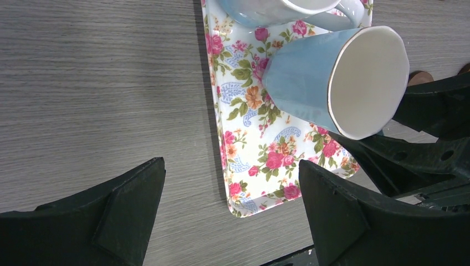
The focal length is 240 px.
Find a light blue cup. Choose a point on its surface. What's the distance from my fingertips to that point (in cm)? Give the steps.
Where the fingertips would meet: at (231, 163), depth: about 14.9 cm
Light blue cup: at (325, 74), depth: about 16.2 cm
Forward = object depth - fingertip depth = 16.2 - 14.9 = 1.3 cm
Right of the fingertips: about 6.4 cm
Down from the fingertips: about -5.9 cm
Distance = sqrt(forward^2 + right^2 + down^2) = sqrt(1.3^2 + 6.4^2 + (-5.9)^2) = 8.8 cm
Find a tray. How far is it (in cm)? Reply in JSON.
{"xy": [268, 139], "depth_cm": 29.1}
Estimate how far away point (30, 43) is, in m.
0.182
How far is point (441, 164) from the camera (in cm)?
13.4
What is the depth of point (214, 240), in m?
0.299
